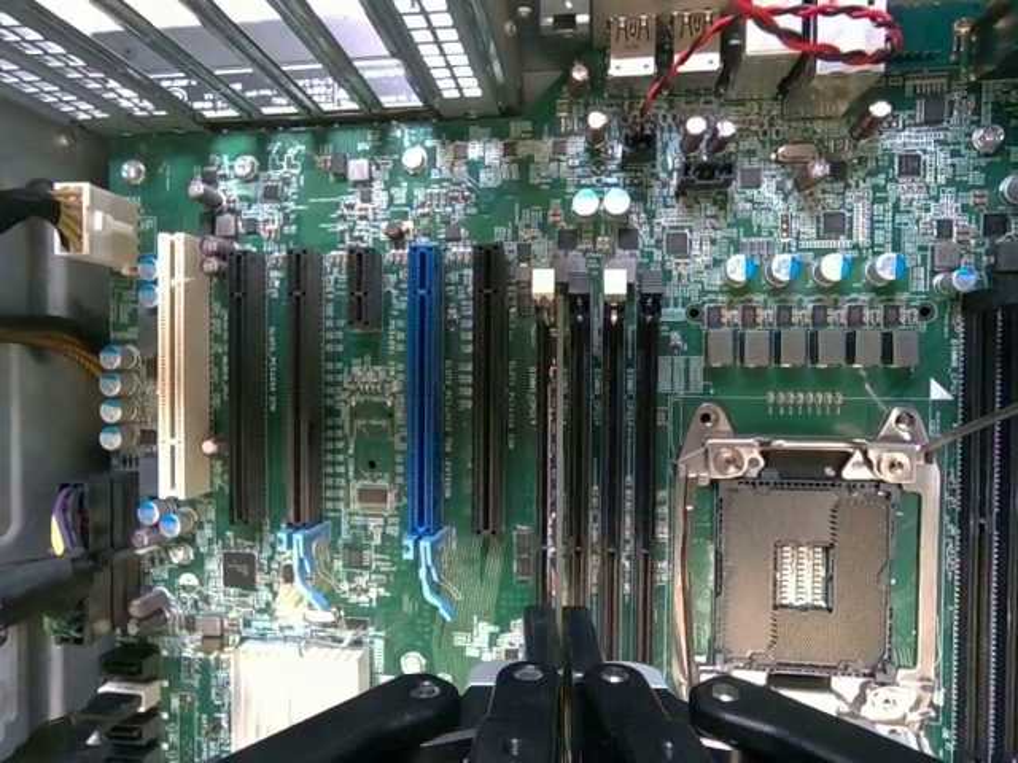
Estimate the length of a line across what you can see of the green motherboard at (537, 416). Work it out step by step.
True span ≈ 23.6 cm
Edges: (211, 418), (957, 415)
Span in the image = √((957 - 211)² + (418 - 415)²) = 746 px
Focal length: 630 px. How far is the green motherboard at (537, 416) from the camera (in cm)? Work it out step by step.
Distance from the camera = focal length · true span / span in the image = 630 · 23.6 / 746 = 19.9 cm
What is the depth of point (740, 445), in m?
0.188
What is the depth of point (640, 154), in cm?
18.5
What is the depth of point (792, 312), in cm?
18.8
